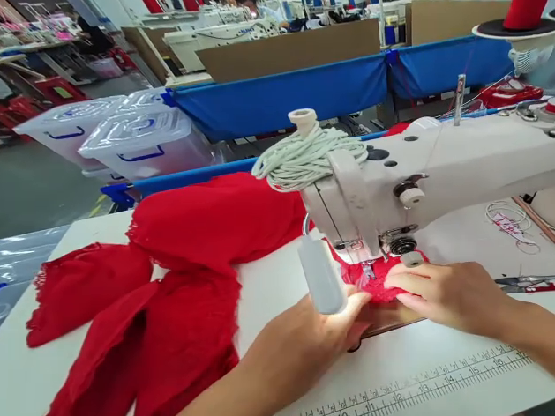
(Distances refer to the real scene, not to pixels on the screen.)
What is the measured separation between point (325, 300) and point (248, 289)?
0.195 m

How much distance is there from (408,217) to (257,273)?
10.35 inches

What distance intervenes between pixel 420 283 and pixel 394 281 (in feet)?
0.120

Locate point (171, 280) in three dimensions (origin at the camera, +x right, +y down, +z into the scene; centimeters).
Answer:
(-12.0, 11.7, 39.3)

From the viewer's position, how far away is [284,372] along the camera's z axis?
207mm

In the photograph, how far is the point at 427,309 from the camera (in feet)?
0.754

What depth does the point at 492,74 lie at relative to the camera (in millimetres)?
1699

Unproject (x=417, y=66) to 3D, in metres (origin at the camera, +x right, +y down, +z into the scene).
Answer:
(0.752, -1.049, 1.470)

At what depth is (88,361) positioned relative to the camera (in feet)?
1.056

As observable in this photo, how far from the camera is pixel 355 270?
330 mm

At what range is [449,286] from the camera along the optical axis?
0.660 feet

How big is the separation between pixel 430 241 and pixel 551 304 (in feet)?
0.559

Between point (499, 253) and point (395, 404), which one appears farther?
point (499, 253)

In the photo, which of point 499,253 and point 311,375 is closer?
point 311,375

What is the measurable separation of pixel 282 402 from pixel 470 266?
8.50 inches

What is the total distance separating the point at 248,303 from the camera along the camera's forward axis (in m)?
0.372

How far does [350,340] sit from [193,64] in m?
2.034

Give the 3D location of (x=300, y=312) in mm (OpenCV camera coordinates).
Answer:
(18, 117, 236)

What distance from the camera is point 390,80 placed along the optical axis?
5.155ft

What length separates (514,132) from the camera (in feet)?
0.518
